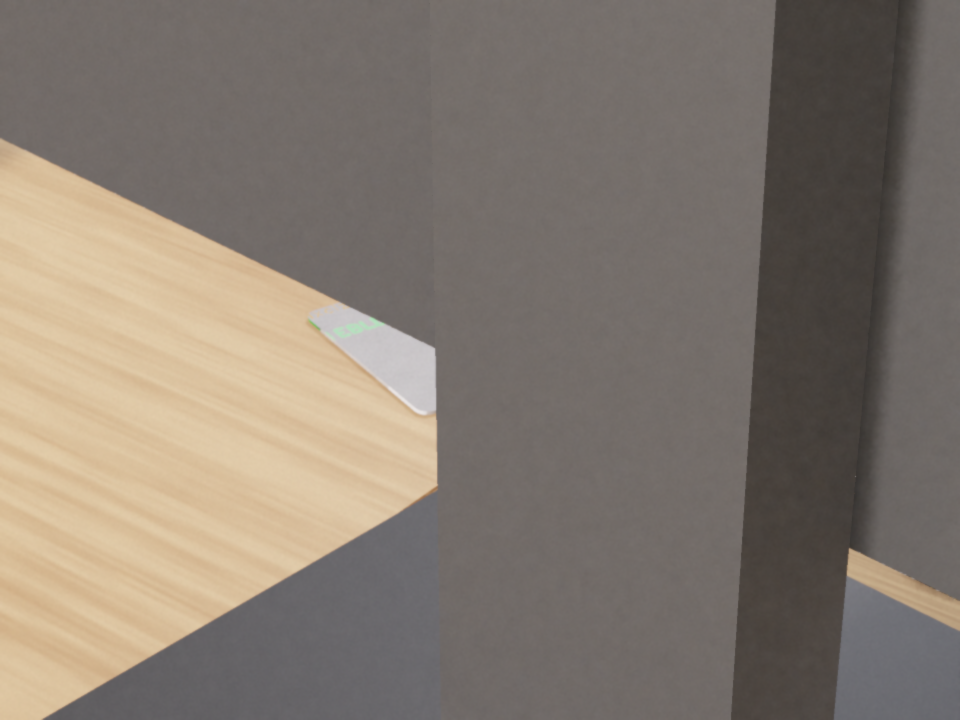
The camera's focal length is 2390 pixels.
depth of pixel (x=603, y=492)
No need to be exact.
Roughly 32cm
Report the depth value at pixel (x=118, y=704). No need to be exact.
Roughly 43cm
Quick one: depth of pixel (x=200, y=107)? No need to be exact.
Roughly 40cm
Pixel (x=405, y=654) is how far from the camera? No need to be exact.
Roughly 44cm
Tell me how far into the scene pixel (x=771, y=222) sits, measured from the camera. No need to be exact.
Roughly 29cm
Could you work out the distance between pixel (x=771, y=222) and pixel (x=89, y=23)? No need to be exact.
Roughly 17cm
